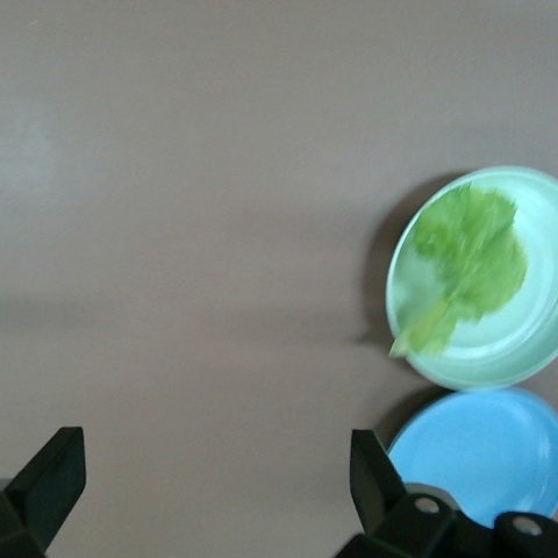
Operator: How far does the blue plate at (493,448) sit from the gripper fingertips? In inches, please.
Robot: 15.7in
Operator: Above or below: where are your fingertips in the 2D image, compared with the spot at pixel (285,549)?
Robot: above
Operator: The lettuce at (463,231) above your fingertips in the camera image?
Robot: yes
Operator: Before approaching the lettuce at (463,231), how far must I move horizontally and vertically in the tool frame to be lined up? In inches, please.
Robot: right 7.8in, then up 3.4in
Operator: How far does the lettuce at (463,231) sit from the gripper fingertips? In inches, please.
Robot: 12.4in
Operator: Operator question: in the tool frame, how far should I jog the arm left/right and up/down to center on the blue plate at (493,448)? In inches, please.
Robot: right 10.2in, then down 5.0in
